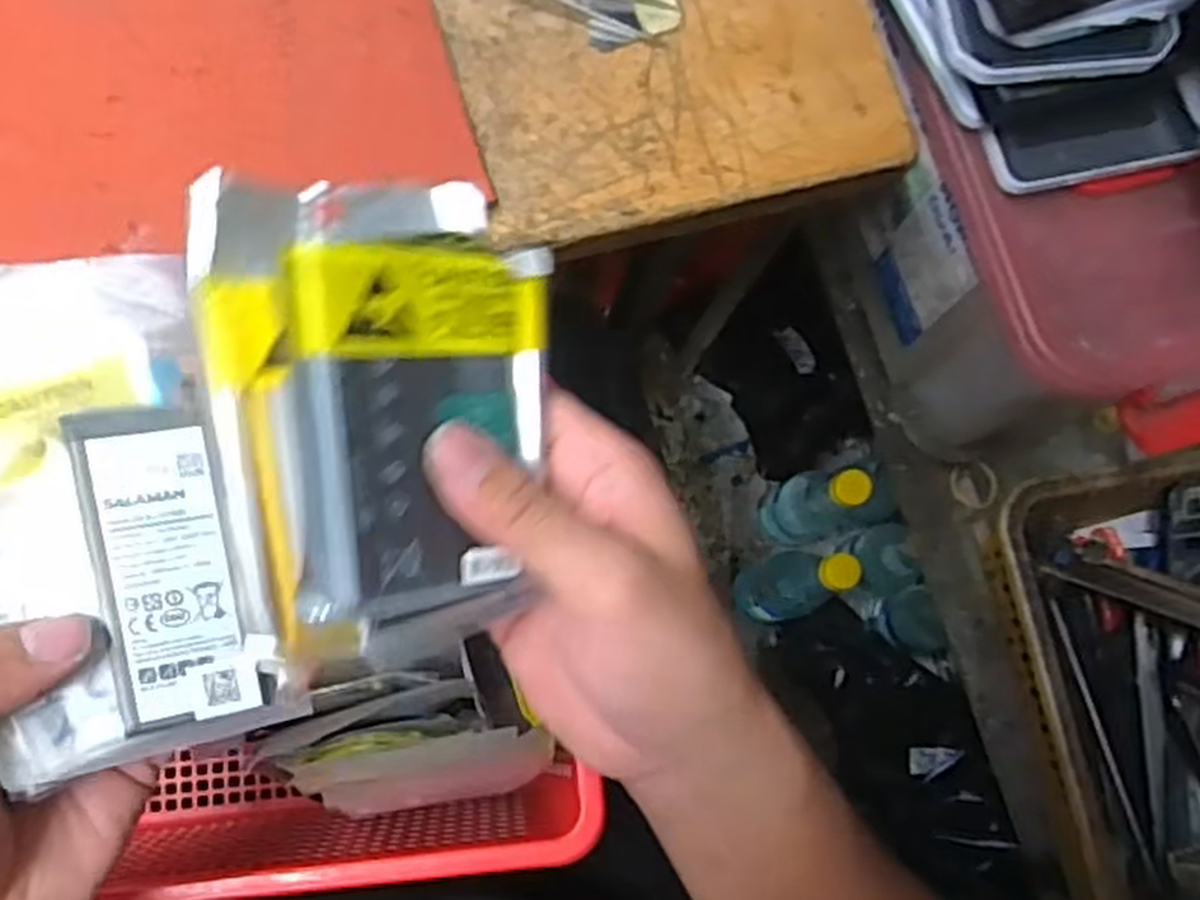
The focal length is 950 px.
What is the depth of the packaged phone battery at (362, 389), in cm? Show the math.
Edge pixels: (368, 186), (368, 665)
Physical span ≈ 13.3 cm
Span in the image = 665 - 186 = 479 px
Distance = focal length · physical span / span in the image = 950 · 13.3 / 479 = 26.4 cm
